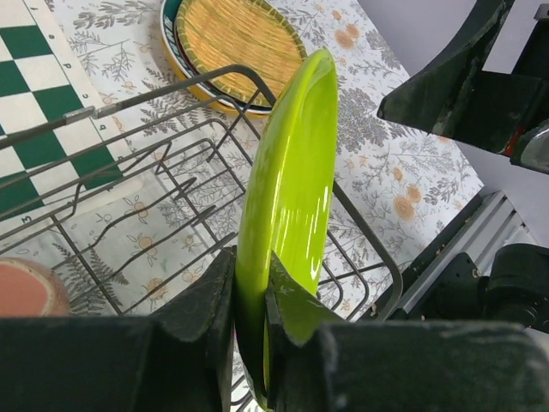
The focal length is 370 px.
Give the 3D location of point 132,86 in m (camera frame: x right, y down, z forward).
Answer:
(-0.155, -0.130, 0.394)

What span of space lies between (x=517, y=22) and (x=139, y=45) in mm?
562

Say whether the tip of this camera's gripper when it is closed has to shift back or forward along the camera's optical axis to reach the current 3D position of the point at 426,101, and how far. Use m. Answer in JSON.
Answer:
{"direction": "forward", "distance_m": 0.100}

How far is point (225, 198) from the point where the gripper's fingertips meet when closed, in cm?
25.8

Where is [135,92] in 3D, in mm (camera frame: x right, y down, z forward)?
(-152, -123, 392)

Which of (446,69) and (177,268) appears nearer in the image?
(446,69)

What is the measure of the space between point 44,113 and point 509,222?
0.735 m

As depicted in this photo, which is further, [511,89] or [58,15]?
[58,15]

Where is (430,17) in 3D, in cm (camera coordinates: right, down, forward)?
(27.0, -32.8, 65.7)

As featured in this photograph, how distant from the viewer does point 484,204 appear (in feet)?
2.222

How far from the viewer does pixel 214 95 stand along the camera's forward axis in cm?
40.1

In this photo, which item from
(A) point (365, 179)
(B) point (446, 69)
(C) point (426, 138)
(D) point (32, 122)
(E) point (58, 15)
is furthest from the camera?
(C) point (426, 138)

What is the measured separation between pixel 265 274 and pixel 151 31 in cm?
42.7

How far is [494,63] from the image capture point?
62.4 cm

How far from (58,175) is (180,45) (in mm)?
199

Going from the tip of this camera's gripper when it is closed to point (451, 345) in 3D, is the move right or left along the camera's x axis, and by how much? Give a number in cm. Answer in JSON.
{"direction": "right", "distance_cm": 2.6}

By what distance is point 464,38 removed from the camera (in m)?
0.249

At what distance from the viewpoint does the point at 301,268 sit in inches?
8.36

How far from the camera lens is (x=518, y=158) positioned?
0.162m

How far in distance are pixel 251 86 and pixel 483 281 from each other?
36.9 cm

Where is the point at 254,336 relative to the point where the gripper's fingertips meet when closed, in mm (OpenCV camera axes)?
(5, 16, -47)

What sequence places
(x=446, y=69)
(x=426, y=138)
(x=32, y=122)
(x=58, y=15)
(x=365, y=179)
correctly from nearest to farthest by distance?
(x=446, y=69), (x=32, y=122), (x=58, y=15), (x=365, y=179), (x=426, y=138)

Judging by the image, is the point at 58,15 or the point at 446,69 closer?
the point at 446,69

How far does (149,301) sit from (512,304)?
0.372 m

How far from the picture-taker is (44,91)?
0.340 metres

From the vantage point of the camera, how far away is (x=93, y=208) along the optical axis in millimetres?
328

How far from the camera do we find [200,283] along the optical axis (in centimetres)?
10.1
